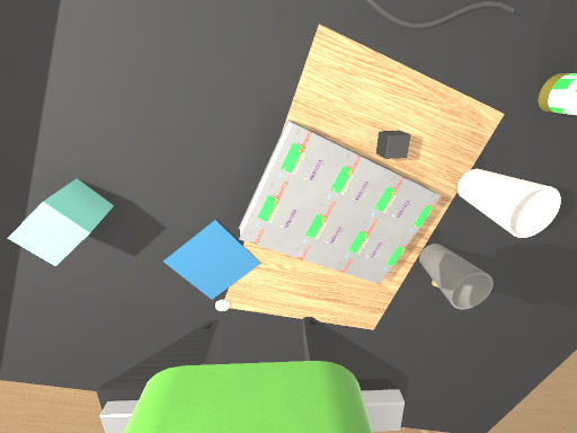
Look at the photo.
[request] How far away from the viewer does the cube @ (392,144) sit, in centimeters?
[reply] 37.8cm
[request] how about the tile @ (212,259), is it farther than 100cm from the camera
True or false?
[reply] False
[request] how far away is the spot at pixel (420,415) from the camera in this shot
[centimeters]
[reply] 73.8cm
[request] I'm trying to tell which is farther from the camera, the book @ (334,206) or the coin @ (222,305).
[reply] The coin
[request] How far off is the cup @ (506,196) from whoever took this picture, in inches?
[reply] 14.6in
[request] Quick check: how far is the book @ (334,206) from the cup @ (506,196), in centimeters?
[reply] 21.4cm
